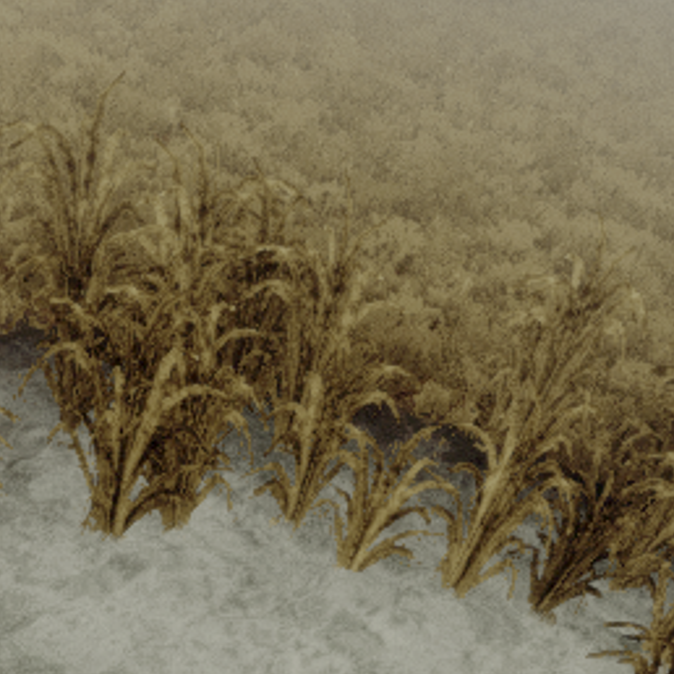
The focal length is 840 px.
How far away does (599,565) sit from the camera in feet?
19.9

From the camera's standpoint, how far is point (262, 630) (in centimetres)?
490

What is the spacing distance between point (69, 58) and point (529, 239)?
6.10 metres

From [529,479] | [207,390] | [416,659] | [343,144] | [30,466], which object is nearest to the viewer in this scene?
[207,390]

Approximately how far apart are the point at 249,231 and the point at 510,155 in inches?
267

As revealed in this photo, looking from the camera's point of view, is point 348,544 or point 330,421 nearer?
point 330,421

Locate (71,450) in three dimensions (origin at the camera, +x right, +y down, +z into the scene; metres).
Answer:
(-1.88, 0.82, 5.67)

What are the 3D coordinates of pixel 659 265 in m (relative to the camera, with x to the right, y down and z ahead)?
(3.57, -0.73, 9.97)

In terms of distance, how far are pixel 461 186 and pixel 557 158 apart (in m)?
1.91

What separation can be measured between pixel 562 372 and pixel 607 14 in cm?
1835

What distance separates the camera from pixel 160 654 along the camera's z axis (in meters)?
4.57

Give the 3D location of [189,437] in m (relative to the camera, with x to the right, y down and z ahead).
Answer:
(-0.89, 0.61, 4.86)

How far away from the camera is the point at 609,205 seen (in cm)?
1098

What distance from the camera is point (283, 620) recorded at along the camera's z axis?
5006 millimetres

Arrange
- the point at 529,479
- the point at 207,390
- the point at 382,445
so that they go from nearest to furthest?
the point at 207,390
the point at 529,479
the point at 382,445

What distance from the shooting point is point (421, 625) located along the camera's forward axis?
525cm

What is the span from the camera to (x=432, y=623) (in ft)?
17.3

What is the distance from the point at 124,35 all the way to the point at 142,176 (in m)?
5.06

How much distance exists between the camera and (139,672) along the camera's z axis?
175 inches

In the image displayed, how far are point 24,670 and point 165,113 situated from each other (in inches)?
299

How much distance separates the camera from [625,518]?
16.3 ft

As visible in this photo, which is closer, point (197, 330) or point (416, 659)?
point (197, 330)

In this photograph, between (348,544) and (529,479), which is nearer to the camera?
(529,479)
